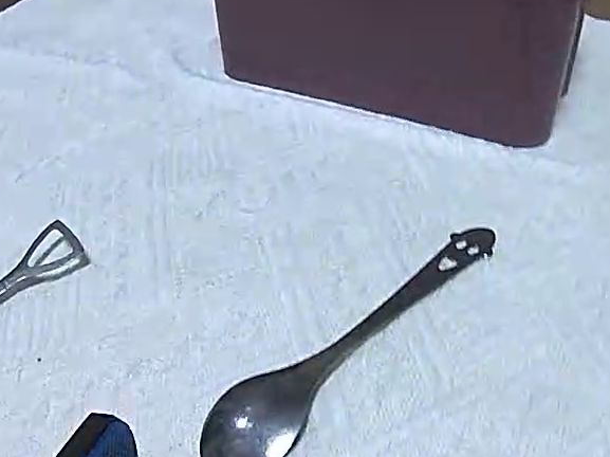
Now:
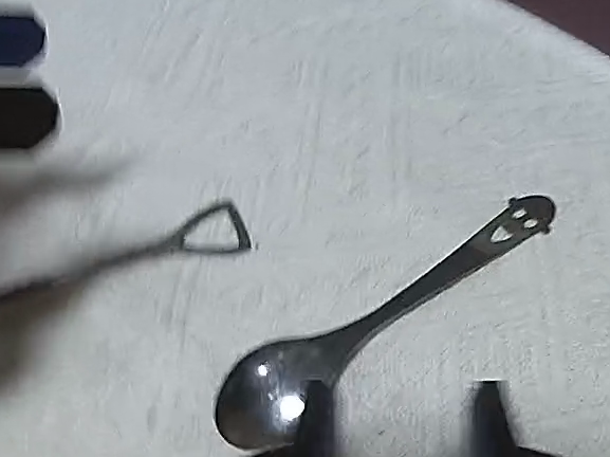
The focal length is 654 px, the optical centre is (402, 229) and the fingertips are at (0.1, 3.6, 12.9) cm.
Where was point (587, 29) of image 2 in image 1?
[326, 86]
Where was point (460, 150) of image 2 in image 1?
[215, 230]
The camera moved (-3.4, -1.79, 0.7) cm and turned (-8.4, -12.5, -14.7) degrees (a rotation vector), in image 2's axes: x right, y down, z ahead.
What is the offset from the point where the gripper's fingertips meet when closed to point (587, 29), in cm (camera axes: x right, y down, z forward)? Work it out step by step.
Same point in image 1: (326, 86)
Lens distortion: too large to triangulate
Estimated depth ~ 29.3 cm
Right of the camera ~ 8.8 cm
Down from the camera ~ -9.6 cm
Offset = (right, down, depth) - fingertips = (8.8, -9.6, 29.3) - (0.1, 3.6, 12.9) = (8.7, -13.2, 16.4) cm
If I closed now, would that point be between the fingertips? no
